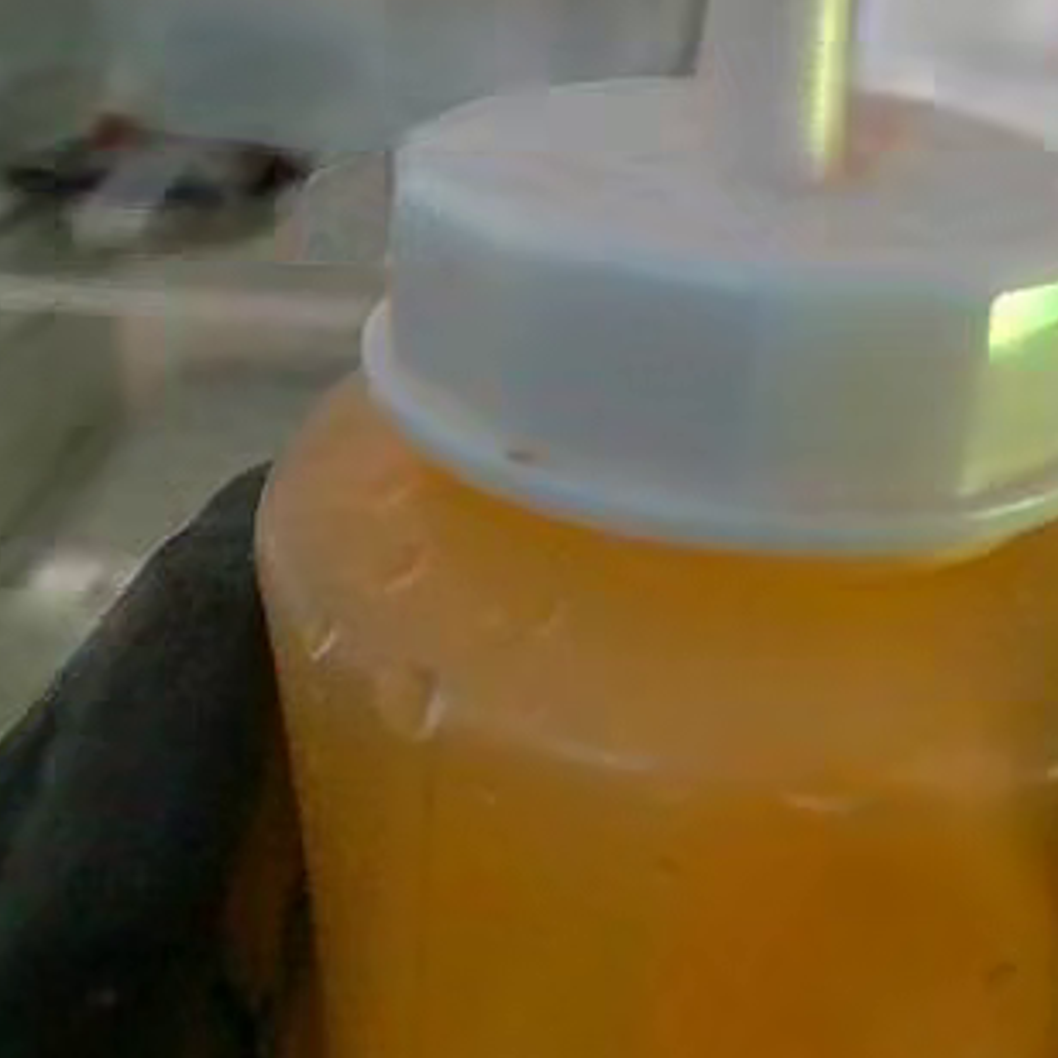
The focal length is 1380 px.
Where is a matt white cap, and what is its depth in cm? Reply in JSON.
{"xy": [647, 338], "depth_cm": 5.5}
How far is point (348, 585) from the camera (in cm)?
6.2
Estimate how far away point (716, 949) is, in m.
0.058
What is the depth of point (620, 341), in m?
0.056
